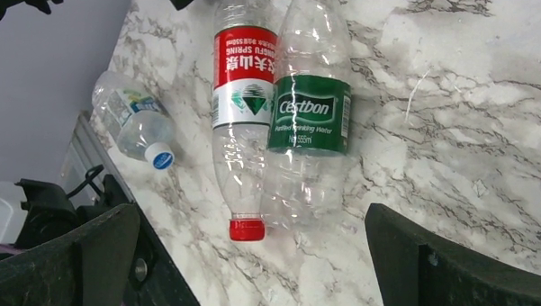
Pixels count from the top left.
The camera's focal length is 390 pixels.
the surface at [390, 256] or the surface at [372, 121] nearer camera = the surface at [390, 256]
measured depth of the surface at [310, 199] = 299 mm
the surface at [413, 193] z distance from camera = 284 mm
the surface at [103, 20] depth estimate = 680 mm
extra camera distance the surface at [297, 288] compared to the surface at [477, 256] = 255 mm
